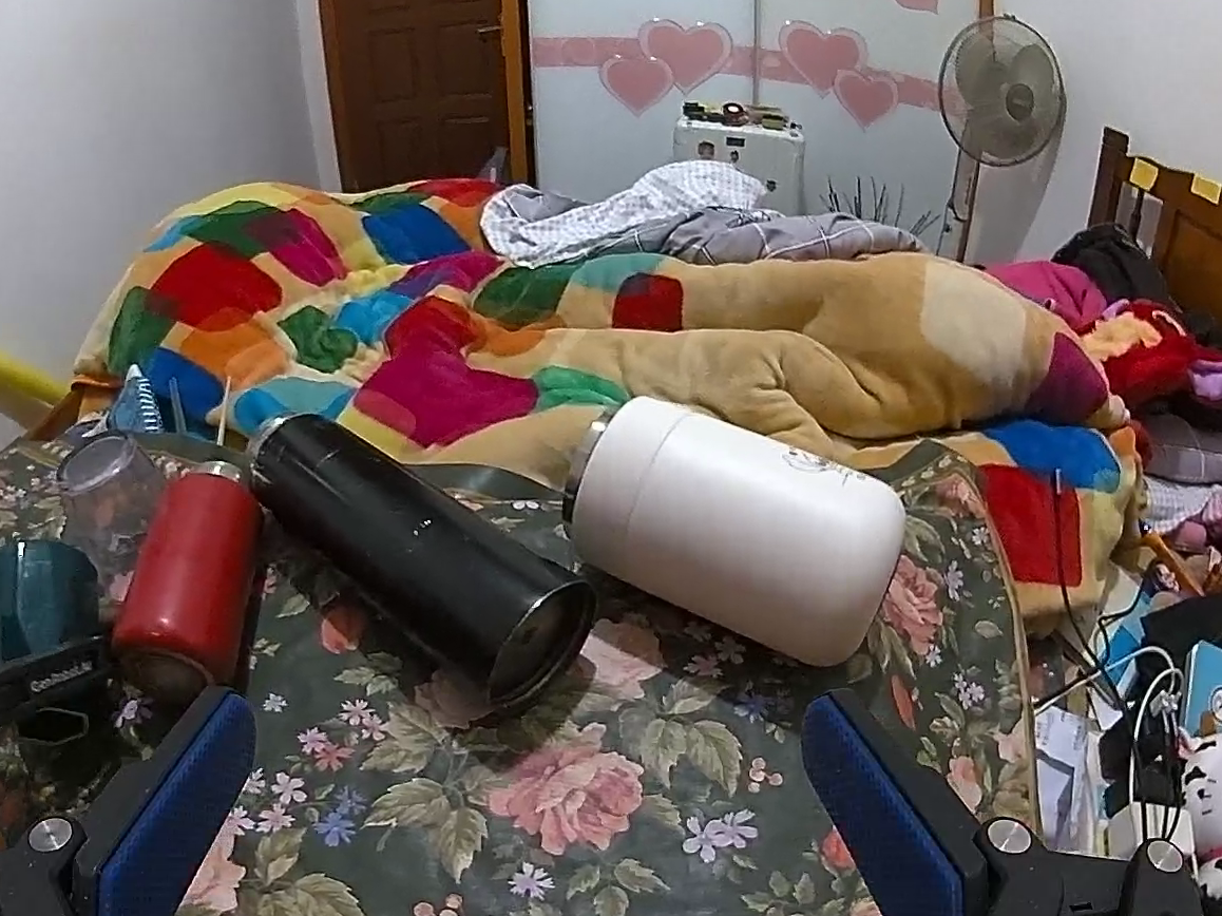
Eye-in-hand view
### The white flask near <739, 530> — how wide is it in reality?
Probably around 7.8cm.

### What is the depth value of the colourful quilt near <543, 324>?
Somewhere near 72.4cm.

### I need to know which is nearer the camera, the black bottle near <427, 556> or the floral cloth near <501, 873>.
The floral cloth is closer.

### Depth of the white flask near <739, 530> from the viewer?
It's 23.7cm away.

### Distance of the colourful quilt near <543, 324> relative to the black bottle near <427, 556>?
The distance is about 53.1cm.

